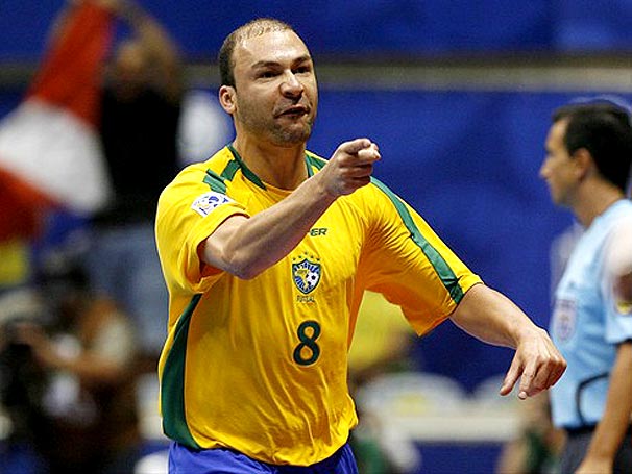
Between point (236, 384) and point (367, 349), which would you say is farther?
point (367, 349)

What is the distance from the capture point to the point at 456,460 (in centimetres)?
2095

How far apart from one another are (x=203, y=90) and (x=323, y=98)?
0.86 meters

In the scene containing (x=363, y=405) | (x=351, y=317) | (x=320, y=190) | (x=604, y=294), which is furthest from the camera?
(x=363, y=405)

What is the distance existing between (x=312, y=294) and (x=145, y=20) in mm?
11209

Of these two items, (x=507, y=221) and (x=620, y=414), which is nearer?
(x=620, y=414)

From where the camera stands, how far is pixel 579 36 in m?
21.7

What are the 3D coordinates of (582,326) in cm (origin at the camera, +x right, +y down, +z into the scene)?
(111, 37, 1280)

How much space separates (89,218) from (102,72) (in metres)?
1.20

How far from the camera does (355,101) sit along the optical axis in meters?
21.9

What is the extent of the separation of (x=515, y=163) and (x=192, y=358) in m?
11.7

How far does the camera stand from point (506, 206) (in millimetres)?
21453

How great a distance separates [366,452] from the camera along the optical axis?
57.1 feet

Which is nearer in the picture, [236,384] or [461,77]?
[236,384]

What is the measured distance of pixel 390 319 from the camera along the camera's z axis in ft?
68.8

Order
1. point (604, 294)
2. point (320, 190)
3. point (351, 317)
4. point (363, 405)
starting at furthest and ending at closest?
point (363, 405)
point (604, 294)
point (351, 317)
point (320, 190)

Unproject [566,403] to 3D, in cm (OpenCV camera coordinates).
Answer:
(105, 70, 1281)

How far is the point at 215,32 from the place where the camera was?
22.2 metres

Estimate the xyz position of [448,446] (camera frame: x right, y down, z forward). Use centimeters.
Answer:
(90, 143, 2092)

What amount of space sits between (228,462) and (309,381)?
16.5 inches

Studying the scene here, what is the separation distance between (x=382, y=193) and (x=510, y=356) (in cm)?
1050

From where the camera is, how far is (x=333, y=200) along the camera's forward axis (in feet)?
29.2

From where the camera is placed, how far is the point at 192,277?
9.59 meters
